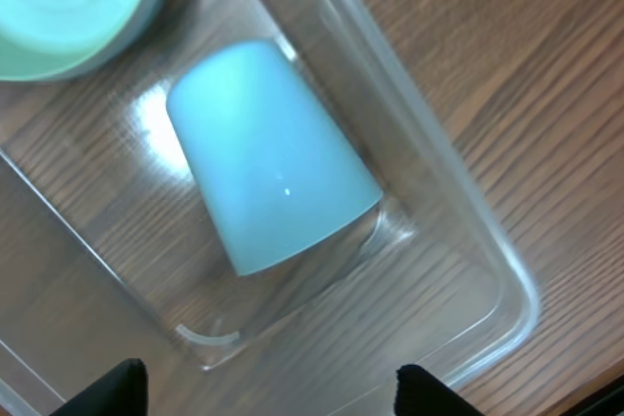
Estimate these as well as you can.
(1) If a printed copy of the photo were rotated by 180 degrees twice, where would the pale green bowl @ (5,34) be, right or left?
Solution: left
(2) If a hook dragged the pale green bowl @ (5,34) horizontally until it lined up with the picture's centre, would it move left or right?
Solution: right
